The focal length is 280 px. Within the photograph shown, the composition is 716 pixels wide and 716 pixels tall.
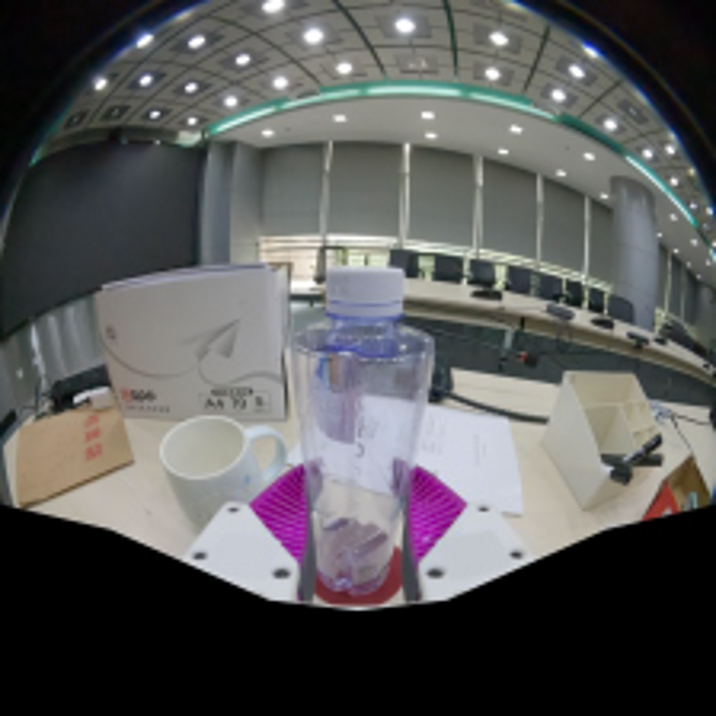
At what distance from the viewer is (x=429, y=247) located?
15.308 feet

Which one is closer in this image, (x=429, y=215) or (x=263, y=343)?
(x=263, y=343)

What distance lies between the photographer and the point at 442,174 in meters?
4.10

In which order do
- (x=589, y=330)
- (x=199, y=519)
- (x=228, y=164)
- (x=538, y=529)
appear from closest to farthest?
(x=199, y=519) < (x=538, y=529) < (x=589, y=330) < (x=228, y=164)

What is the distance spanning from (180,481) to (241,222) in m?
4.96

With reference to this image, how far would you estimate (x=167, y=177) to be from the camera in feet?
8.40

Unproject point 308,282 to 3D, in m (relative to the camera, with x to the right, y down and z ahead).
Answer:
(-0.967, -1.388, 5.084)

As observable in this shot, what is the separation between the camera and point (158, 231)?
276.4cm

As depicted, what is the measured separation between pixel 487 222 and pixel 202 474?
215.41 inches

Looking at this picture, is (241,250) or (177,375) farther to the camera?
(241,250)

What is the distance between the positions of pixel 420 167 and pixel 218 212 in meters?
3.58

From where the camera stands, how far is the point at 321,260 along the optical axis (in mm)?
4551

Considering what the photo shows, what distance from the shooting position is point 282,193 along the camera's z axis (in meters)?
4.46

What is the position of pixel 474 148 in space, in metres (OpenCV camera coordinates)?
(1.994, -3.609, 3.488)

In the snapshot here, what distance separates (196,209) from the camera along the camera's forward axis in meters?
3.35

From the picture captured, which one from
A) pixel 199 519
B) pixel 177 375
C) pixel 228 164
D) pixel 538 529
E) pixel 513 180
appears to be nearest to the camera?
pixel 199 519

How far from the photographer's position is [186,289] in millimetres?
291

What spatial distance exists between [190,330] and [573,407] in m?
0.52

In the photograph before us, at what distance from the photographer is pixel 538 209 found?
13.199 feet

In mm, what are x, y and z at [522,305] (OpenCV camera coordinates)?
(1070, -337, 1590)

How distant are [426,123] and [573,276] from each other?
13.769ft

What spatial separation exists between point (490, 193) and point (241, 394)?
549.6cm

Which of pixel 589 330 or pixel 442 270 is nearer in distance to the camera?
pixel 589 330
